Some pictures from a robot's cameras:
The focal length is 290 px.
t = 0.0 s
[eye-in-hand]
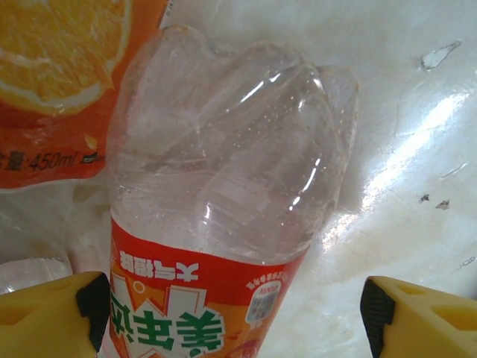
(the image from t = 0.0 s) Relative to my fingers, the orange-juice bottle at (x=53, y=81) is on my left.
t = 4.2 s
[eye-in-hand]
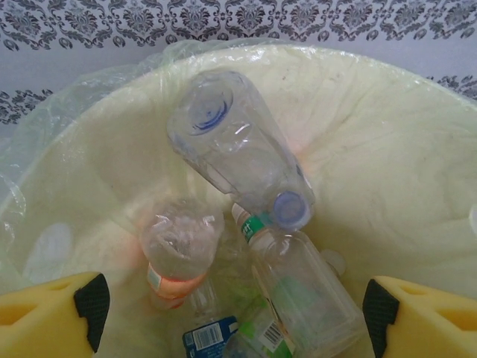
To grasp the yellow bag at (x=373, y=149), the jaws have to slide right.
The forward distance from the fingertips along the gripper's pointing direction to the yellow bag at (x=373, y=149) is 12.4 cm.
